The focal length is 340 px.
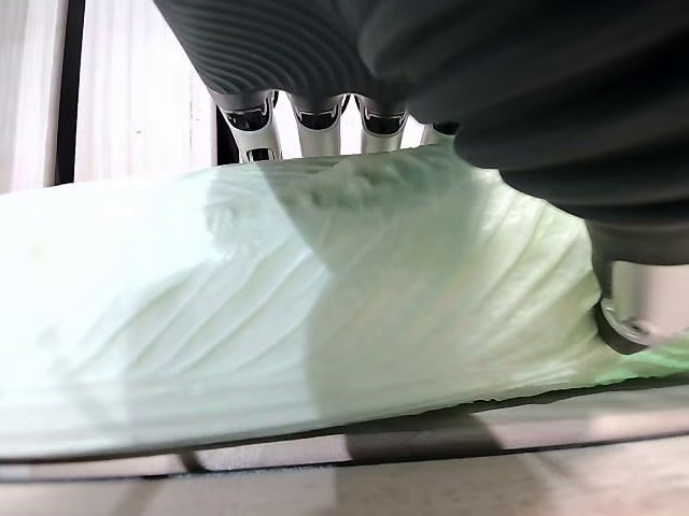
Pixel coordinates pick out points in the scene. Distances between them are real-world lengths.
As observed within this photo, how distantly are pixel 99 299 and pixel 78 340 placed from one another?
0.012 meters

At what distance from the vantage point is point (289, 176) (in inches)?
3.97

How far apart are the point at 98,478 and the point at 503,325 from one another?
0.121 metres

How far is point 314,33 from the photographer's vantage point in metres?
0.064

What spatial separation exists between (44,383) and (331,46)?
0.113m

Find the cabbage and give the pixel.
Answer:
(324, 324)

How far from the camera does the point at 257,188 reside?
100mm

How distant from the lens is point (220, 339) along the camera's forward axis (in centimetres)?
9.2

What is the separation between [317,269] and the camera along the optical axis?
9.6 centimetres

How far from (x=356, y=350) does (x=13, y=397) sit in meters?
0.095

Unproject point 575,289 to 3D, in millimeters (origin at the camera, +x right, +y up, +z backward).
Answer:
(64, -3, -98)

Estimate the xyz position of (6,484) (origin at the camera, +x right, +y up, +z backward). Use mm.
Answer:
(-96, -58, -92)

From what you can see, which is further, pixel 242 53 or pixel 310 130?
pixel 310 130

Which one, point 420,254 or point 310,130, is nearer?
point 420,254

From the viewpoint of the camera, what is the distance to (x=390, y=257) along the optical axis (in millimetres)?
95

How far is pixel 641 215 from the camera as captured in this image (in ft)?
0.201

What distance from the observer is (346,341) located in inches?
3.70

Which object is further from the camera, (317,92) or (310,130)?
(310,130)
